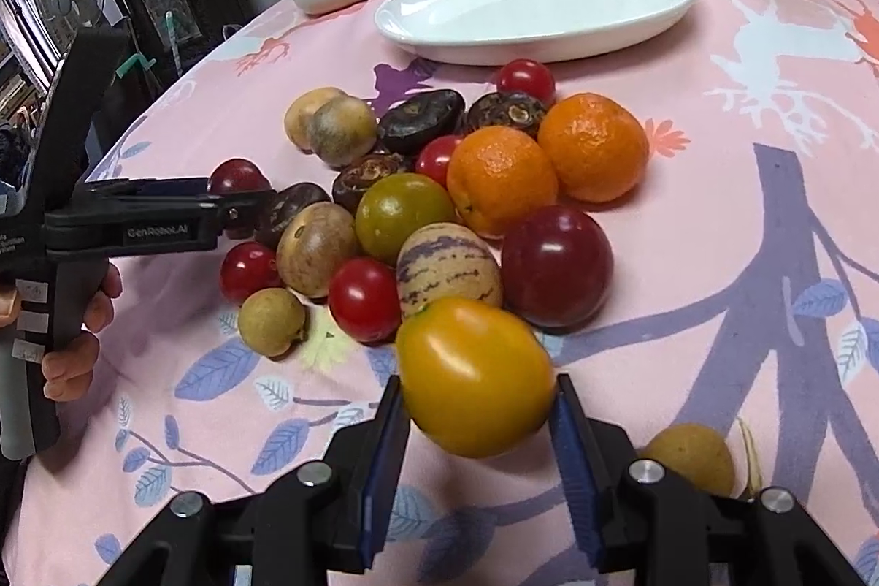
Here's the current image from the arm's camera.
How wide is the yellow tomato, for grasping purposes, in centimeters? 3.6 centimetres
